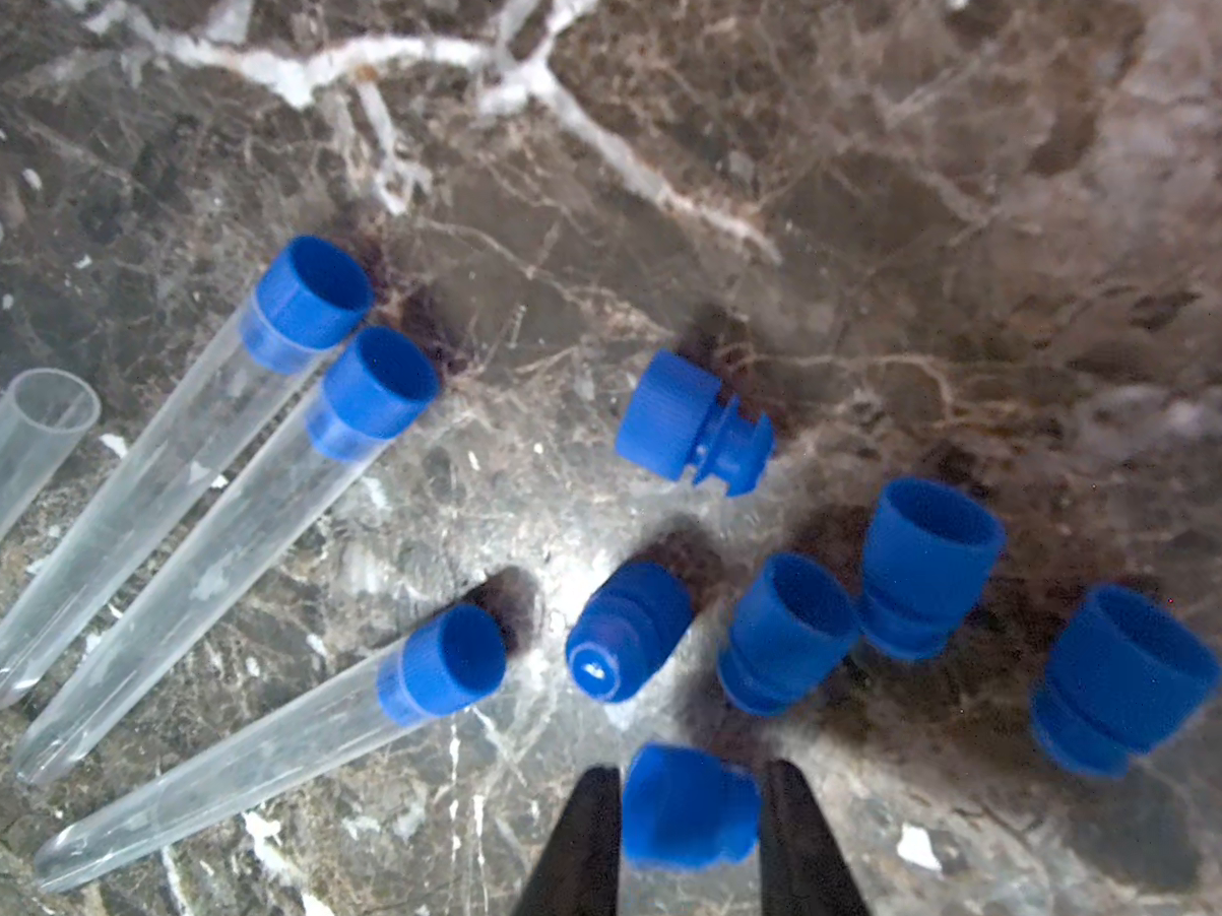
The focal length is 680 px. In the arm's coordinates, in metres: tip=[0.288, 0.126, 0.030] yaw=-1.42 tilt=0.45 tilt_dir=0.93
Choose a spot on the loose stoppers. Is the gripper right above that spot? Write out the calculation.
Loose stoppers: pixel (782, 631)
Spot straight below the gripper: (705, 750)
Error right in the image ≈ 0.013 m
Error up in the image ≈ 0.023 m
Image right, in the arm's axes = (cos(yaw), sin(yaw)) = (cos(-1.42), sin(-1.42)) = (0.150, -0.989)
Image up, in the arm's axes = (-sin(yaw), cos(yaw)) = (0.989, 0.150)
Move = error right × image right + error up × image up = 0.013 × (0.150, -0.989) + 0.023 × (0.989, 0.150) = (0.025, -0.009) m
New position = tip + move = (0.288, 0.126) + (0.025, -0.009) = (0.313, 0.117) m
Length of the move = √(0.025² + (-0.009)²) = 0.027 m
Lined up (within 0.02 m)? 0.027 ≥ 0.02, so no
